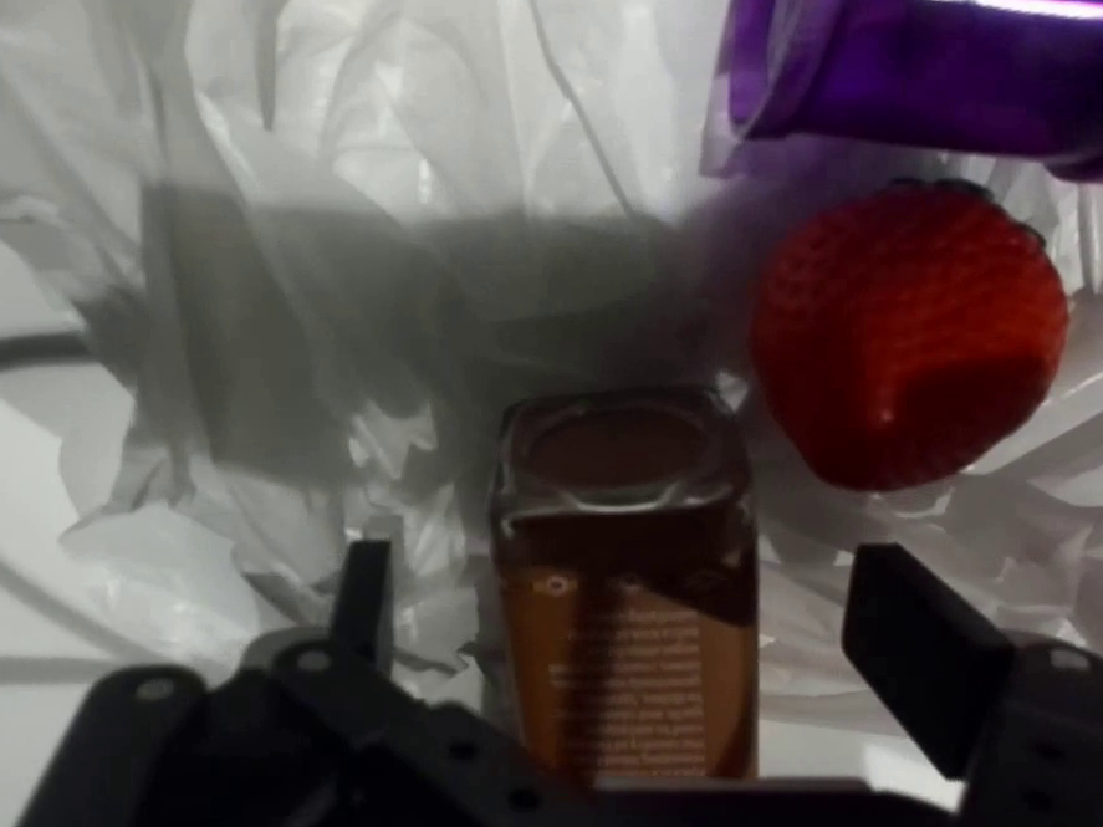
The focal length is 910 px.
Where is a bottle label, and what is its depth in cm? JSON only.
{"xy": [647, 697], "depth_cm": 15.0}
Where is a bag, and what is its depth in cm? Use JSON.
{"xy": [348, 325], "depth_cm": 17.1}
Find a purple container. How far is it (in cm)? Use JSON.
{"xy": [997, 86], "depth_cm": 10.8}
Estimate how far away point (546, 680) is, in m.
0.153
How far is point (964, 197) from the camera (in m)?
0.132
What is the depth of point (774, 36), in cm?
11.6
